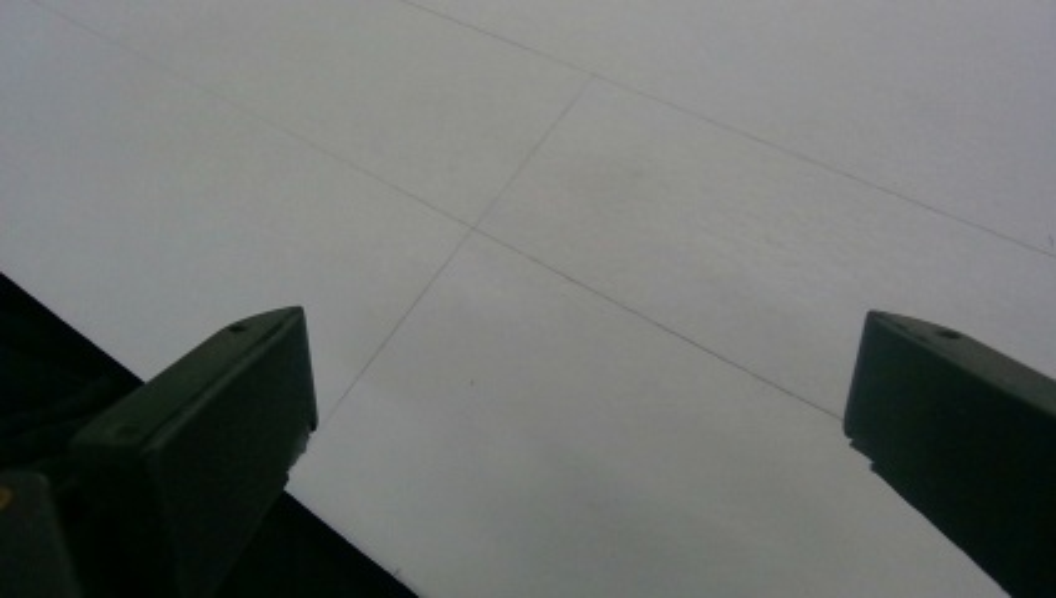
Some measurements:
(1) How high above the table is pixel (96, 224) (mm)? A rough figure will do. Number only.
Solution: 0
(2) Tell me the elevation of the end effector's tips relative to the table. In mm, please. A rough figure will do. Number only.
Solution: 70
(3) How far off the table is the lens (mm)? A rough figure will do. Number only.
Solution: 175
